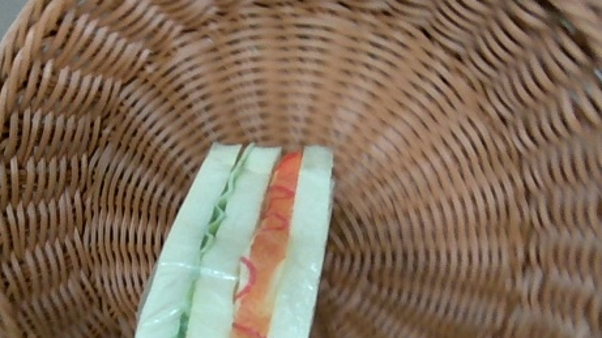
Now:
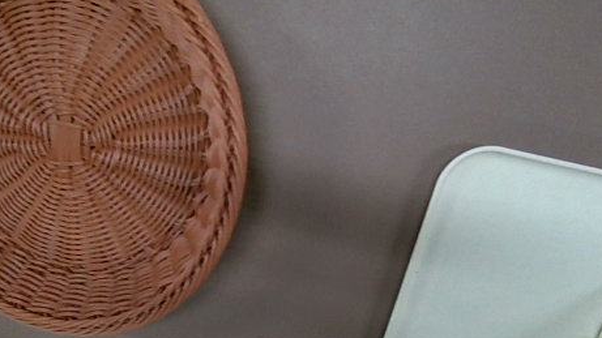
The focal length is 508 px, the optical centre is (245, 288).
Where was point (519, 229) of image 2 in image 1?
out of view
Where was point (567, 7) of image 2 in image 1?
out of view
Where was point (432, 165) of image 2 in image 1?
out of view
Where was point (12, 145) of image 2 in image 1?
hidden
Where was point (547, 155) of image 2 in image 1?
out of view
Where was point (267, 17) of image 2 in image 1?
out of view
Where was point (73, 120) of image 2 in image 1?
hidden
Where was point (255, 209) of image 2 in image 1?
out of view
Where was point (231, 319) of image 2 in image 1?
out of view
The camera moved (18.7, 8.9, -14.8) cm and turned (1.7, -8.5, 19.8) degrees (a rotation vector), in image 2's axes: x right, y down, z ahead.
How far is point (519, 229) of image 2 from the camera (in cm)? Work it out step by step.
Match in image 1: out of view, so can't triangulate
Depth by eye ≈ 36.8 cm
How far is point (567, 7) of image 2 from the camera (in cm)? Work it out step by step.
Match in image 1: out of view, so can't triangulate
Depth by eye ≈ 31.6 cm
